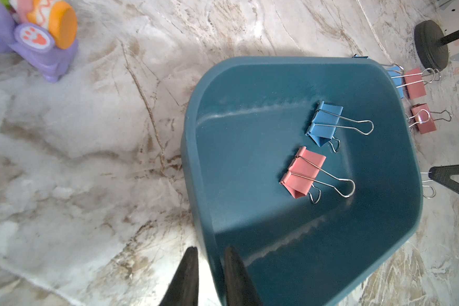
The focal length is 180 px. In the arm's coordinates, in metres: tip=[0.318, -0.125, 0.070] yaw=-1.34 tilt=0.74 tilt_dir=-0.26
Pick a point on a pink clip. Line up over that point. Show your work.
Pink clip: pixel (297, 184)
Where the gripper would land: (212, 253)
Offset right in the picture: about 0.116 m
Offset up in the picture: about 0.034 m
Picture right, in the arm's axes = (cos(yaw), sin(yaw)) = (cos(-1.34), sin(-1.34)) = (0.229, -0.973)
Picture up, in the arm's axes = (-sin(yaw), cos(yaw)) = (0.973, 0.229)
Move = offset right * picture right + offset up * picture up = 0.116 * (0.229, -0.973) + 0.034 * (0.973, 0.229) = (0.060, -0.105) m
Target = tip + move = (0.318, -0.125) + (0.060, -0.105) = (0.378, -0.230) m
Distance to move = sqrt(0.060^2 + (-0.105)^2) = 0.121 m
Lined up before moving (within 0.02 m)? 0.121 >= 0.02, so no
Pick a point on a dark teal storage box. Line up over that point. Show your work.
Dark teal storage box: pixel (309, 248)
Where the gripper would land: (212, 253)
Offset right in the picture: about 0.116 m
Offset up in the picture: about -0.022 m, after correcting for the viewing angle (in raw pixels, the point is above the landing spot)
Picture right, in the arm's axes = (cos(yaw), sin(yaw)) = (cos(-1.34), sin(-1.34)) = (0.229, -0.973)
Picture up, in the arm's axes = (-sin(yaw), cos(yaw)) = (0.973, 0.229)
Move = offset right * picture right + offset up * picture up = 0.116 * (0.229, -0.973) + (-0.022) * (0.973, 0.229) = (0.005, -0.118) m
Target = tip + move = (0.318, -0.125) + (0.005, -0.118) = (0.323, -0.243) m
Distance to move = sqrt(0.005^2 + (-0.118)^2) = 0.118 m
Lined up before moving (within 0.02 m)? 0.118 >= 0.02, so no
